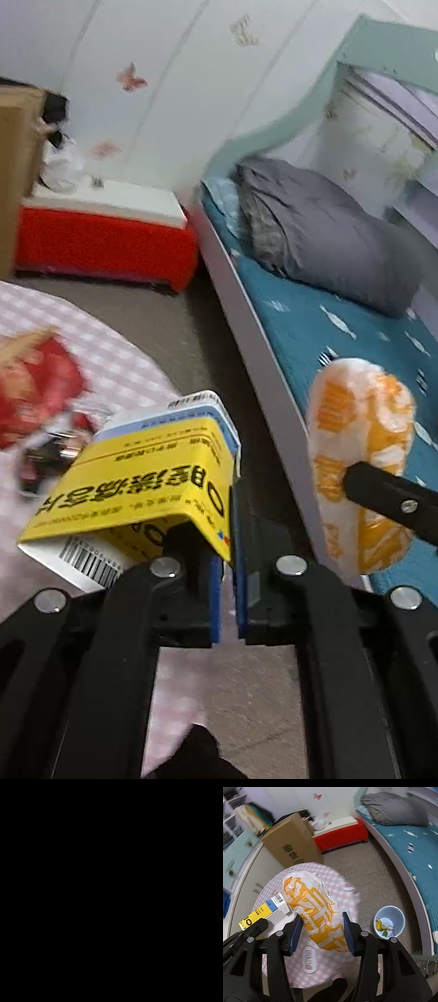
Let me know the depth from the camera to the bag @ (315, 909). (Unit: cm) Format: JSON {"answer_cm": 10.1}
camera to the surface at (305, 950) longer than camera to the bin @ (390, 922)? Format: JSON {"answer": false}
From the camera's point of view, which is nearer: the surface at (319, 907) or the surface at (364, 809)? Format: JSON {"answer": "surface at (319, 907)"}
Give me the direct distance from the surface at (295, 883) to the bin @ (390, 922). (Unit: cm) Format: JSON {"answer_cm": 97.5}
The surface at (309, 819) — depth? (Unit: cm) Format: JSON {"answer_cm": 114.3}
